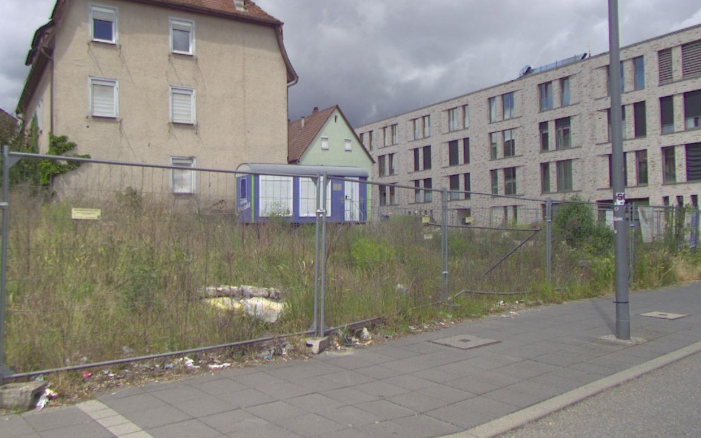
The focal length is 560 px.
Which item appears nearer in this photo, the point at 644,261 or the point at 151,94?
the point at 644,261

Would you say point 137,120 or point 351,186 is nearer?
point 137,120

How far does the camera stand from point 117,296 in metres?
6.58

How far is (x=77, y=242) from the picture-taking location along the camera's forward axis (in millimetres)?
9106

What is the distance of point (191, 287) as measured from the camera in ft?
23.4

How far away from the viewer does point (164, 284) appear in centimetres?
696

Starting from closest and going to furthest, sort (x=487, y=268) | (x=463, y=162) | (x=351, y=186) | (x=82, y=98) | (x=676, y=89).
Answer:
1. (x=487, y=268)
2. (x=82, y=98)
3. (x=351, y=186)
4. (x=676, y=89)
5. (x=463, y=162)

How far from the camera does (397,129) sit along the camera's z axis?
221ft

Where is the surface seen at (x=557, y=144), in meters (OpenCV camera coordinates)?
(16.88, -5.96, 49.48)

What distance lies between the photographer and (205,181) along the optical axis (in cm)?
2413

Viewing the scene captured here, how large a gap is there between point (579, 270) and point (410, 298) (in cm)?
554

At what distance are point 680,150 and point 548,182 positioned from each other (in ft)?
39.3

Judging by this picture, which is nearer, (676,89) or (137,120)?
(137,120)

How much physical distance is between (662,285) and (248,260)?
1026 centimetres

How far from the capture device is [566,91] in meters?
49.1

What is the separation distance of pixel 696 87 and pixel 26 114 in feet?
140

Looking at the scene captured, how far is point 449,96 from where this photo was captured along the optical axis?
5919 centimetres

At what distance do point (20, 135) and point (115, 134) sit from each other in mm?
9555

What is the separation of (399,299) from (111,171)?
17.2 m

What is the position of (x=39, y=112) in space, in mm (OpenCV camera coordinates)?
(-14481, -4782, 24390)

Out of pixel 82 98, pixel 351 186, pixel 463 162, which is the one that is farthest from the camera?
pixel 463 162

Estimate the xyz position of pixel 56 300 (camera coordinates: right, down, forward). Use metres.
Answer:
(-3.14, 0.85, 5.65)

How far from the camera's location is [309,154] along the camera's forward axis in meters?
47.4
